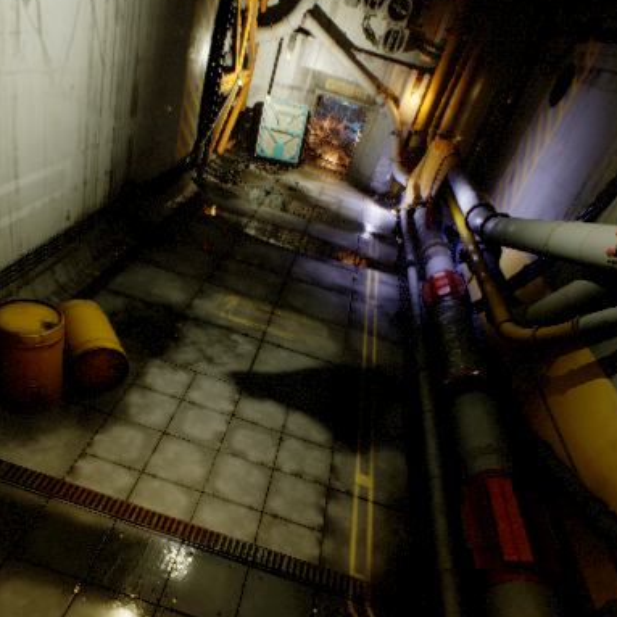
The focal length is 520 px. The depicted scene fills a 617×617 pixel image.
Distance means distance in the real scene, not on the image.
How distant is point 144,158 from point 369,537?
901cm

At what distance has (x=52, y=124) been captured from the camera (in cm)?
736

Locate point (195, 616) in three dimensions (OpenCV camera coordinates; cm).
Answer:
(-107, 291, 441)

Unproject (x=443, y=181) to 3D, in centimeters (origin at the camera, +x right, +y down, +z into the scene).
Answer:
(390, -361, 1668)

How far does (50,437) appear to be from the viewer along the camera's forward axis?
18.8ft

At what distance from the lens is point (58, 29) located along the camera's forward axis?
6997 mm

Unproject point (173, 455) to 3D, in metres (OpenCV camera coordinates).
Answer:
(-1.70, 1.84, 6.10)

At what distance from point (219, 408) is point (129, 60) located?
6321mm

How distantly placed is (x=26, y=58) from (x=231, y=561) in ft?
20.9

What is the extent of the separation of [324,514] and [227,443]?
156 cm

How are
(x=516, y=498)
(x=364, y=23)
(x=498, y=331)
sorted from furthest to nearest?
(x=364, y=23), (x=498, y=331), (x=516, y=498)

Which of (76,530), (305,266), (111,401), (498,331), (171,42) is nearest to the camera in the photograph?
(76,530)

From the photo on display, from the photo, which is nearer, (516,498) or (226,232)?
(516,498)

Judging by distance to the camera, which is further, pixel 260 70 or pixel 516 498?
pixel 260 70

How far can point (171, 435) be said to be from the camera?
6.38 metres

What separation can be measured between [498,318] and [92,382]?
6122 mm

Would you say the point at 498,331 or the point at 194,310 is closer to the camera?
the point at 498,331

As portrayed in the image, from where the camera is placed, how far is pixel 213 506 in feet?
18.4

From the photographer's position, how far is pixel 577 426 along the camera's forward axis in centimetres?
724

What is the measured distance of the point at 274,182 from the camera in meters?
18.1

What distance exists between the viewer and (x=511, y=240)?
890 centimetres

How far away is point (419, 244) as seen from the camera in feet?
51.5

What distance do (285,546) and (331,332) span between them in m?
5.21
